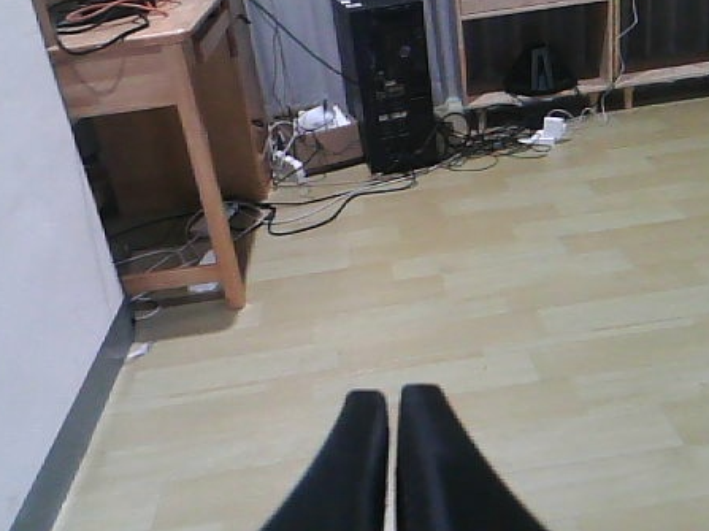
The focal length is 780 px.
Input: Which is more close to camera, the spot at [314, 35] or the spot at [238, 243]? Tell me briefly.
Output: The spot at [238, 243], by the look of it.
Input: What is the true 3D distance from the spot at [226, 145] to the spot at [48, 338], in m? Answer in a sentence.
Output: I get 1.3 metres.
Input: Tell me whether the spot at [48, 338] is closer to the camera than the spot at [359, 219]. (Y/N)
Output: Y
Input: What's the distance to the spot at [600, 221] from the camera position, in m? Answer in a sentence.
Output: It's roughly 2.3 metres from the lens.
Input: Distance of the spot at [459, 267] from the lens, in m? Tell me briefly.
Output: Approximately 2.1 metres.
